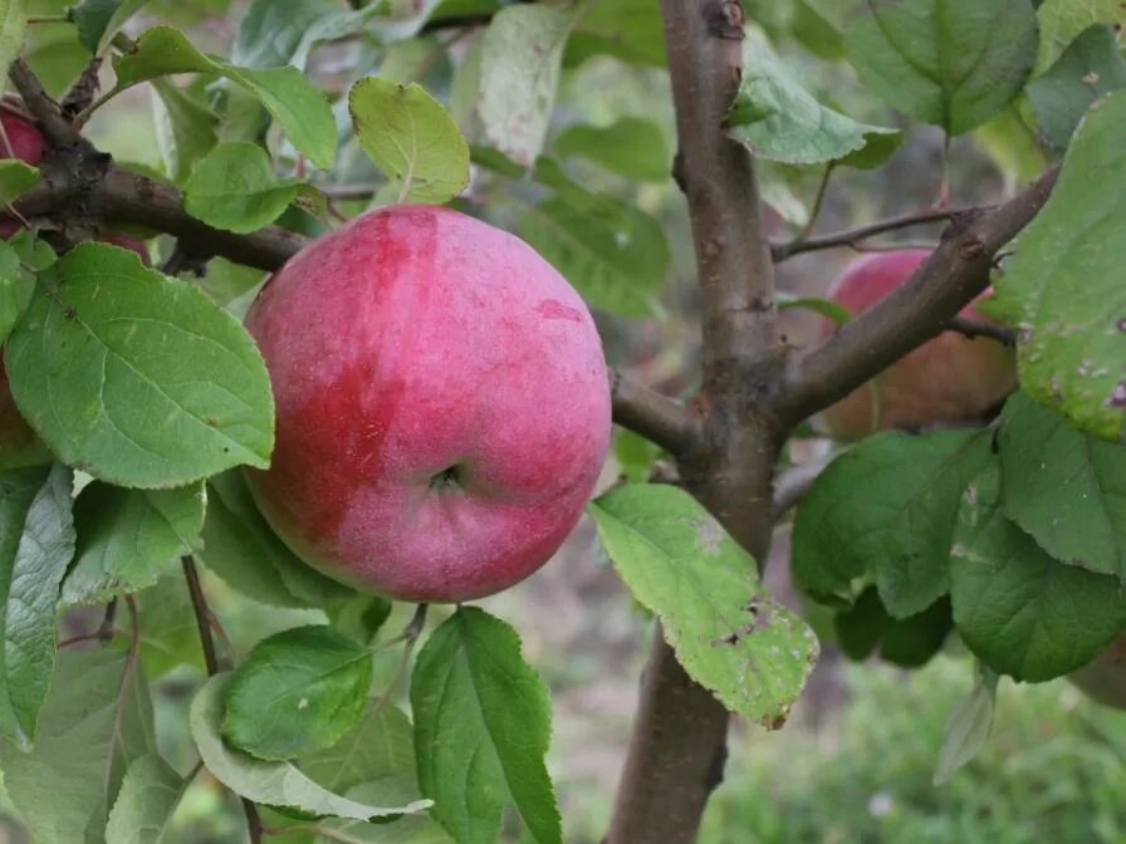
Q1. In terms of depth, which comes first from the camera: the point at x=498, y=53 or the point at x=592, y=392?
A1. the point at x=592, y=392

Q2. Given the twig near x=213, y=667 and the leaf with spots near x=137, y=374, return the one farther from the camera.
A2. the twig

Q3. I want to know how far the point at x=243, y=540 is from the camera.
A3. about 18.8 in

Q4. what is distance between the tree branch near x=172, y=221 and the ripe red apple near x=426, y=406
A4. about 3.1 in

